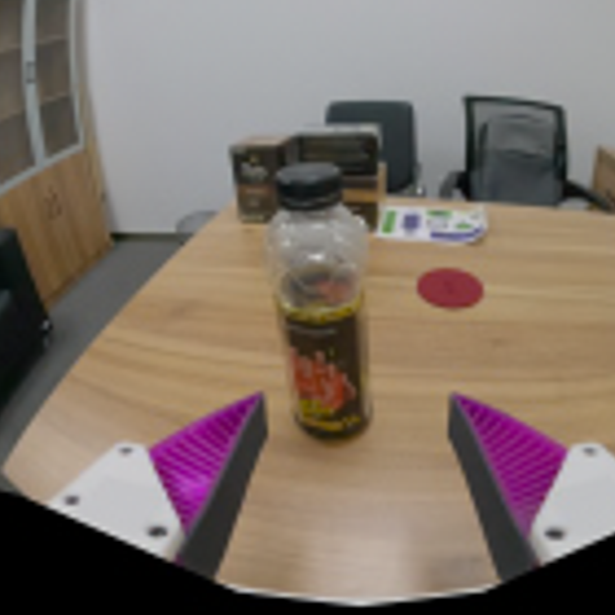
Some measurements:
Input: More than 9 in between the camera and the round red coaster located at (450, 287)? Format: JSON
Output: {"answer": true}
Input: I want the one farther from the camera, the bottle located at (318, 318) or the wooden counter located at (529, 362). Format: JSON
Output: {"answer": "wooden counter"}
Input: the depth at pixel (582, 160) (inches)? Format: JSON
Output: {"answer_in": 57}
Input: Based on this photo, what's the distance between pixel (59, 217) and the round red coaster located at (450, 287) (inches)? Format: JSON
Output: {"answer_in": 89}
